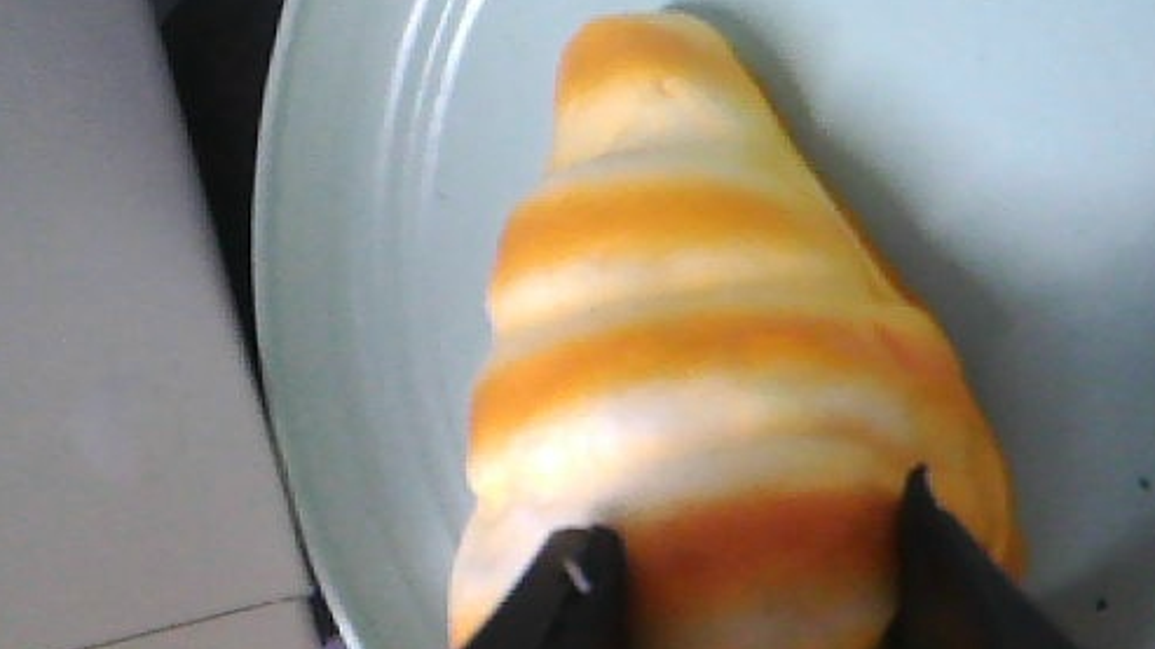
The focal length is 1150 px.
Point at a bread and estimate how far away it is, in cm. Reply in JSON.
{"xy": [718, 383], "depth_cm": 11.4}
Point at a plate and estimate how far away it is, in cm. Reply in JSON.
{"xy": [1123, 36], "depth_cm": 14.7}
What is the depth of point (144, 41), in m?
0.224
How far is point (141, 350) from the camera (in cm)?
19.6
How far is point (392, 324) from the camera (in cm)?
21.6
